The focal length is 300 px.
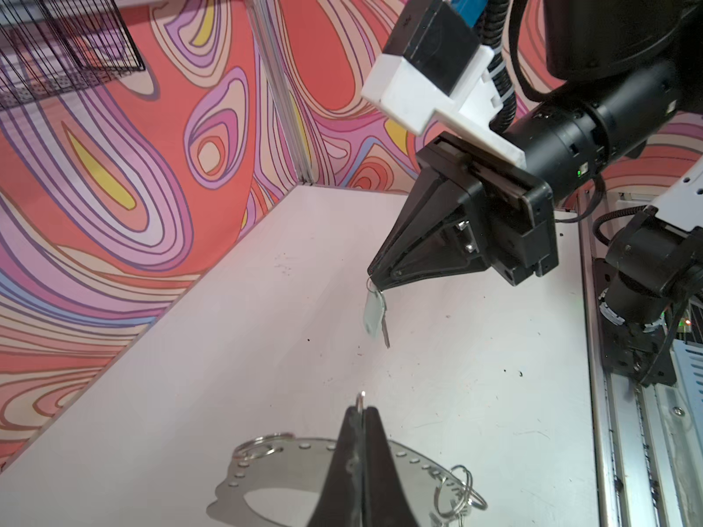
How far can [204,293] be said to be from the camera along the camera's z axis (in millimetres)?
630

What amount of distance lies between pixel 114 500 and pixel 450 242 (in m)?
0.500

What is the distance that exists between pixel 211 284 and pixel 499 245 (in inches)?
23.87

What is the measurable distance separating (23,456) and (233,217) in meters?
0.517

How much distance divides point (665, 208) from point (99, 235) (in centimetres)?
81.5

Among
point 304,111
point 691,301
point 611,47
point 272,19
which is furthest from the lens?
point 304,111

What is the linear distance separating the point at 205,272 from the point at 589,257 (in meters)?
0.779

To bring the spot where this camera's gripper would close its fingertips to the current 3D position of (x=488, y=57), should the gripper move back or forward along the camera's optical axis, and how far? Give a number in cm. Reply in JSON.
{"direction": "forward", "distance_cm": 3.3}

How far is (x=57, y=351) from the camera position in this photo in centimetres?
50.2

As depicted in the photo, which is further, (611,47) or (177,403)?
(177,403)

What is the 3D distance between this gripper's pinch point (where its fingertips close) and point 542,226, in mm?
134

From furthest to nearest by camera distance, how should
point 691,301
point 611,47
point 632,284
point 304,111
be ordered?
point 304,111
point 691,301
point 632,284
point 611,47

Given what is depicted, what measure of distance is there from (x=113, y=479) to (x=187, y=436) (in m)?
0.096

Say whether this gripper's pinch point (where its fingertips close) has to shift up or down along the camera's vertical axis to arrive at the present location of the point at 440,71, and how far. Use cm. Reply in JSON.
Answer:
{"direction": "up", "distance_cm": 12.8}

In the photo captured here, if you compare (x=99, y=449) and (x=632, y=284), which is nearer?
(x=632, y=284)

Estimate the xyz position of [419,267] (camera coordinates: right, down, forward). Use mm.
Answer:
(48, 2, 203)

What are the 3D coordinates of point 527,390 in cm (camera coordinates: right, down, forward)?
(22.6, 15.2, 37.4)

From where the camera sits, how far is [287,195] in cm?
91.1

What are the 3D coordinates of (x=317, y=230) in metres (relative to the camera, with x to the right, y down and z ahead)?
(-0.080, -0.075, 0.712)

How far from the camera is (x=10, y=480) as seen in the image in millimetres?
430

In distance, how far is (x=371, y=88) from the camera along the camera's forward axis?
13.7 cm

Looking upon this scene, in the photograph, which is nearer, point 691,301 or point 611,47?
point 611,47

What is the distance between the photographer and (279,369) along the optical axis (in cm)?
46.7

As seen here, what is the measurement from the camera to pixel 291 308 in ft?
1.802

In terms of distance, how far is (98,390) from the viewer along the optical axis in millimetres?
508

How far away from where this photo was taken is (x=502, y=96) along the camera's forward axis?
6.10 inches

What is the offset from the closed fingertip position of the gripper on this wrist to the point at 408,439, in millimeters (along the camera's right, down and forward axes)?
(68, 152, 267)
